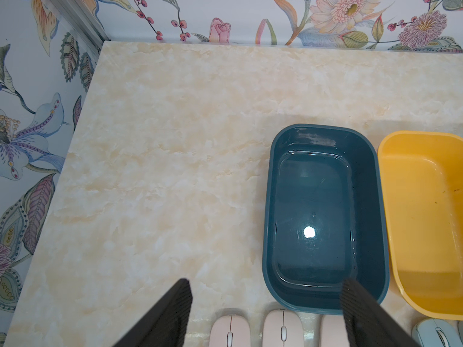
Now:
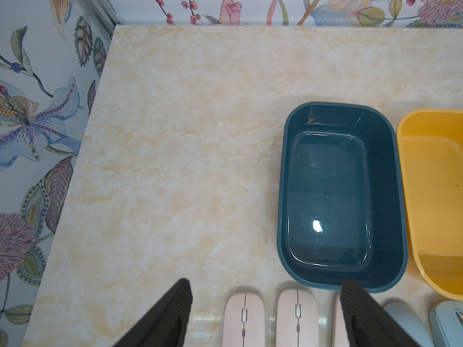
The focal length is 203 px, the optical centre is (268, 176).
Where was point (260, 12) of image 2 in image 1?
[249, 32]
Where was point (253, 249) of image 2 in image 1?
[240, 269]
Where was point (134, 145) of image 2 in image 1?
[120, 163]
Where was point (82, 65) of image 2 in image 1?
[68, 80]
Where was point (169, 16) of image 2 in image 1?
[158, 33]
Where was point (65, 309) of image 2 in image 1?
[42, 338]
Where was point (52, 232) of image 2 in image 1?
[30, 253]
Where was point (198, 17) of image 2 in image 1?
[187, 35]
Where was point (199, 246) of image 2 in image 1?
[184, 267]
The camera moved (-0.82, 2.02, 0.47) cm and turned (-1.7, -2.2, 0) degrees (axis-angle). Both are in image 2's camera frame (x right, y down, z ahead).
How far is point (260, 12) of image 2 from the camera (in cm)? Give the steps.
Same point in image 1: (249, 32)
Lens distortion: small, but non-square pixels can throw off triangulation
Depth by eye: about 44.8 cm
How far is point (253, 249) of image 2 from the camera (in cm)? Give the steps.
Same point in image 1: (240, 269)
Lens distortion: small, but non-square pixels can throw off triangulation
Depth by eye: about 31.6 cm
